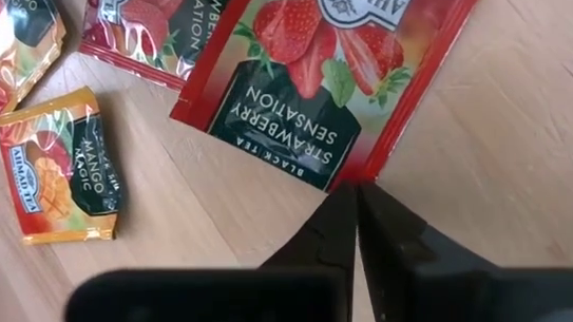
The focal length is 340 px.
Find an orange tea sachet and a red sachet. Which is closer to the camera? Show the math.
Orange tea sachet: pixel (61, 175), depth ≈ 15.2 cm
Red sachet: pixel (333, 38), depth ≈ 10.4 cm
Compare the depths: 10.4 < 15.2
Closer to the camera: red sachet
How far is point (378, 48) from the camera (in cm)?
10.1
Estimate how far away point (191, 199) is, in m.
0.131
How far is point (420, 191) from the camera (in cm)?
10.1
